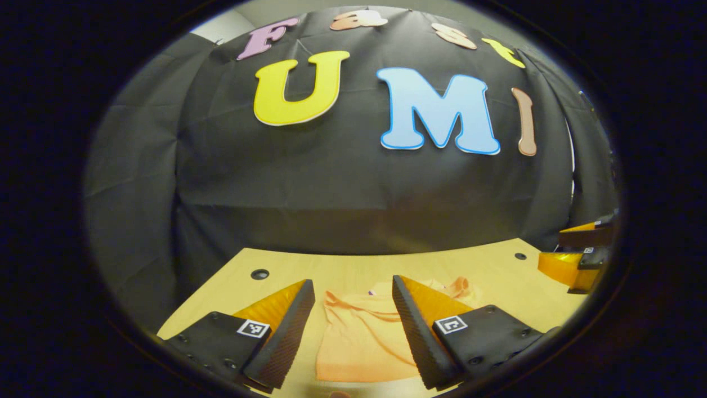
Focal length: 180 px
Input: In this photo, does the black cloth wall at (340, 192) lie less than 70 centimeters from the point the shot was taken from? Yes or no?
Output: yes
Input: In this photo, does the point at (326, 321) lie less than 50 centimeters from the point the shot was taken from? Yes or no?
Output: yes
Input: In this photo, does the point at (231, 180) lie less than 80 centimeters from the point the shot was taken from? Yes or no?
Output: yes
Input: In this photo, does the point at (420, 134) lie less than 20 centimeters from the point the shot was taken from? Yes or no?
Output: no
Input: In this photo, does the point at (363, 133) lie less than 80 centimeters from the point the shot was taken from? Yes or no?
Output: yes
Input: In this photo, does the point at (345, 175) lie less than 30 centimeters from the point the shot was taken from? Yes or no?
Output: no
